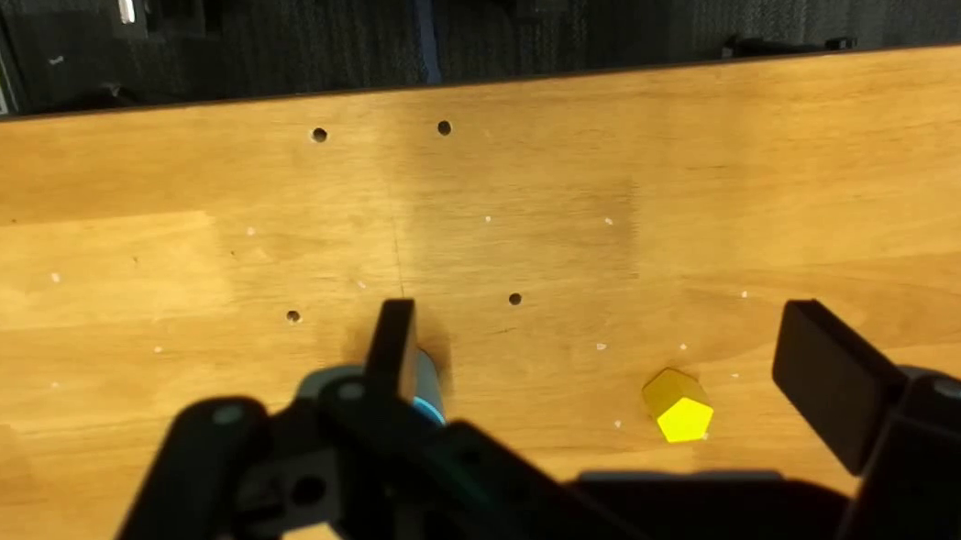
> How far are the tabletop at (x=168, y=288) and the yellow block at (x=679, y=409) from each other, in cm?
38.2 cm
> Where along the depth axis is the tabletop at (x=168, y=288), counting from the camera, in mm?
481 mm
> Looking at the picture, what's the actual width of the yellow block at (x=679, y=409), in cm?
4.4 cm
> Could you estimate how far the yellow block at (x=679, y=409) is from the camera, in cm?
50.1 cm
